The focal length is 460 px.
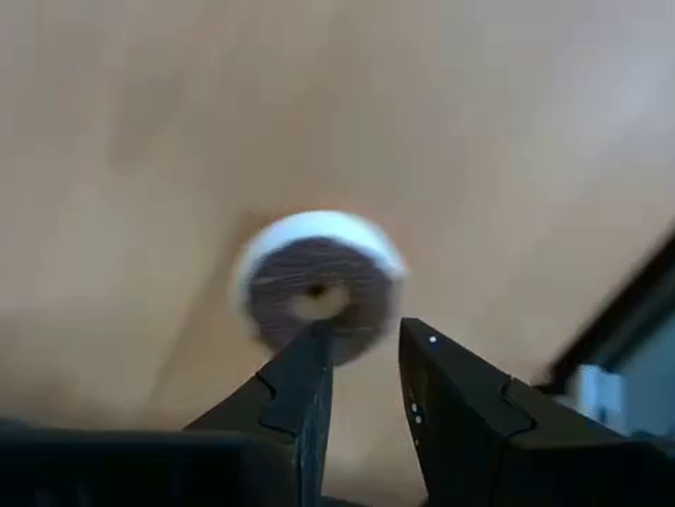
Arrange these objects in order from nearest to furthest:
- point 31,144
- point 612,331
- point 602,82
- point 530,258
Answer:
point 31,144 < point 602,82 < point 530,258 < point 612,331

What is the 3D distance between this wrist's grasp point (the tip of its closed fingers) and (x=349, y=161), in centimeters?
5.4

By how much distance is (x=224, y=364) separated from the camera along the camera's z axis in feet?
0.535

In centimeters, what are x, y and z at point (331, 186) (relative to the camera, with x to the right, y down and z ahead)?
(-0.2, -2.0, 13.8)

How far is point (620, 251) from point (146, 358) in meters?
0.174

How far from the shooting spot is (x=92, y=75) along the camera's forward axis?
0.113 meters

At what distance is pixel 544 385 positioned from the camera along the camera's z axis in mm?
196

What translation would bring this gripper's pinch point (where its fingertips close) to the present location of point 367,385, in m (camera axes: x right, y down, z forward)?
(0.008, 0.031, 0.069)

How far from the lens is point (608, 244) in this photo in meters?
0.166

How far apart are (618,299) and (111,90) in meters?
0.188

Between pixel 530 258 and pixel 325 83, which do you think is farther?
pixel 530 258

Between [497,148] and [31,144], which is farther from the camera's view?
[497,148]

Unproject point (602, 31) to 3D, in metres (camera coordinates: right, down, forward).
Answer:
(0.073, -0.062, 0.131)

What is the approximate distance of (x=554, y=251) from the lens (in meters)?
0.164

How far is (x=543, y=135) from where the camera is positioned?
14.3 centimetres

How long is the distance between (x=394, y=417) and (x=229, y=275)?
0.314 ft

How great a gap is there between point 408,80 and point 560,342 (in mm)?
123

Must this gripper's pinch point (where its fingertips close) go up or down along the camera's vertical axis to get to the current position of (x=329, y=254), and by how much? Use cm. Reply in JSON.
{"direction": "up", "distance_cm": 2.0}

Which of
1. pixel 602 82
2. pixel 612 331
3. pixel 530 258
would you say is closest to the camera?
pixel 602 82

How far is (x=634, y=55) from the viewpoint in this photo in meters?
0.136

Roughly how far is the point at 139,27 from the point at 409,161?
8.1cm

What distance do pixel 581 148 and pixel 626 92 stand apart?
0.019 meters

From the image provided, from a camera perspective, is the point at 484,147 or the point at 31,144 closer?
the point at 31,144

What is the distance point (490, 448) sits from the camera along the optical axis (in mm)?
61

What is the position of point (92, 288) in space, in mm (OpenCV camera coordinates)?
(-79, 11, 140)

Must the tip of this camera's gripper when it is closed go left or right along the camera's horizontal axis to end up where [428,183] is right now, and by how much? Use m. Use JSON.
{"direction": "right", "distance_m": 0.025}

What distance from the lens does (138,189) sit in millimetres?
129
